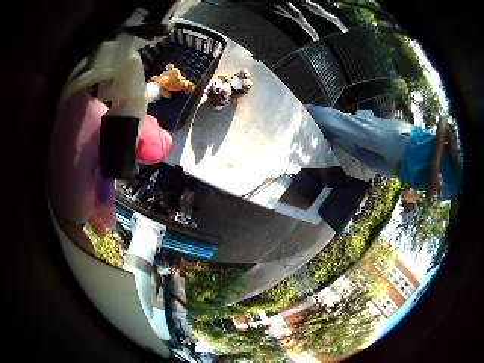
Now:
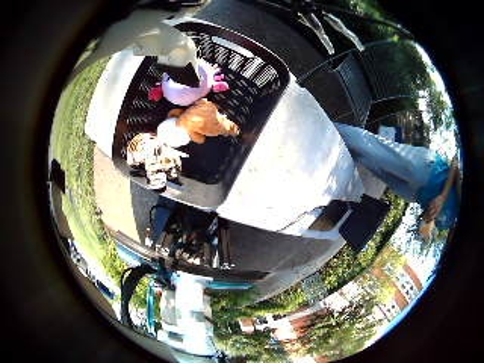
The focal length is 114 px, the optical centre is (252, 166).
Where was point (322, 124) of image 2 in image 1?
[276, 89]
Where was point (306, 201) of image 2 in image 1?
[271, 166]
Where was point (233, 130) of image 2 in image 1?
[191, 88]
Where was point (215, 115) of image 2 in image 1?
[177, 75]
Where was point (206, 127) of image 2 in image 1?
[170, 84]
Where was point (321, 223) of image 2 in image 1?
[294, 198]
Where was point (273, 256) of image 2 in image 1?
[256, 245]
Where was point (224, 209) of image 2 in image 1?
[186, 163]
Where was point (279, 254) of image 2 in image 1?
[263, 243]
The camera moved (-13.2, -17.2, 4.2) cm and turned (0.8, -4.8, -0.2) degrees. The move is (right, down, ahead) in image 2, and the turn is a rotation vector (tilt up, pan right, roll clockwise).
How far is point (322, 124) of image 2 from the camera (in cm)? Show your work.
In image 1: (276, 89)
Lens distortion: too large to triangulate
Depth by eye: about 41.5 cm
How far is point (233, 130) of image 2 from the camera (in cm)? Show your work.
In image 1: (191, 88)
Lens distortion: too large to triangulate
Depth by eye: about 29.1 cm
